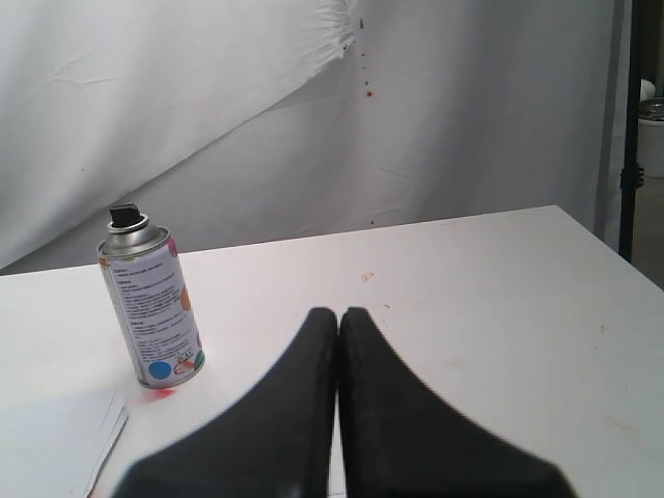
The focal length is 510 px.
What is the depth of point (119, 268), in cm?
40.1
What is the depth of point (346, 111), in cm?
93.6
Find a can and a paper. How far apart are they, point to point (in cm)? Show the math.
Can: pixel (151, 301), depth ≈ 41.6 cm
Paper: pixel (52, 447), depth ≈ 39.8 cm
Gap across the image ≈ 13.0 cm
Depth gap = 41.6 - 39.8 = 1.8 cm
Total distance = √(gap across the image² + depth gap²) = √(13.0² + 1.8²) = 13.1 cm
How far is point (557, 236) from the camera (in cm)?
62.0
